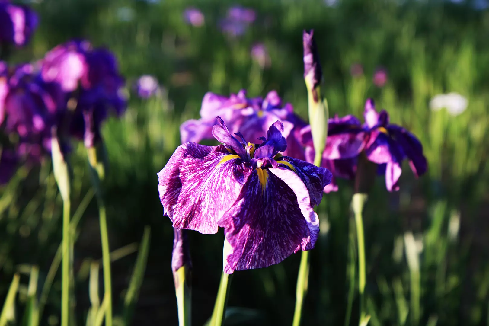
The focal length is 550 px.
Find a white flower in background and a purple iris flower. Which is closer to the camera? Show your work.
White flower in background: pixel (449, 103), depth ≈ 165.5 cm
Purple iris flower: pixel (244, 196), depth ≈ 43.7 cm
Compare the depths: 43.7 < 165.5
Closer to the camera: purple iris flower
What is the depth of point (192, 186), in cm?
45.5
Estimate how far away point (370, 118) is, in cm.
62.6
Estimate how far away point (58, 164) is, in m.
0.668
